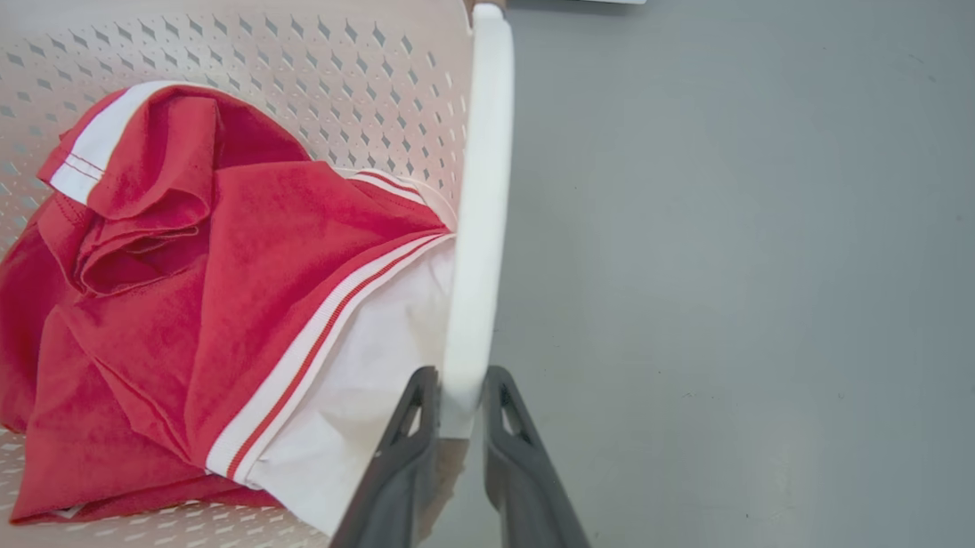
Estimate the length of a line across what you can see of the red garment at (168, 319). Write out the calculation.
Physical span: about 18.7 cm
Opposite edges: (40, 519), (287, 134)
Span in the image = sqrt((287 - 40)^2 + (519 - 134)^2) = 457 px
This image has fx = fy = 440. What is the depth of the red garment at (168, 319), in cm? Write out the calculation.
Distance from the camera = focal length * physical span / span in the image = 440 * 18.7 / 457 = 18.0 cm
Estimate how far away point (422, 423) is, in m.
0.082
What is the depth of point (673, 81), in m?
0.251
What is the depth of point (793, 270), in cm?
22.2
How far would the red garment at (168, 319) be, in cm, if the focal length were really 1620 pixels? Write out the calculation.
Distance from the camera = focal length * physical span / span in the image = 1620 * 18.7 / 457 = 66.3 cm
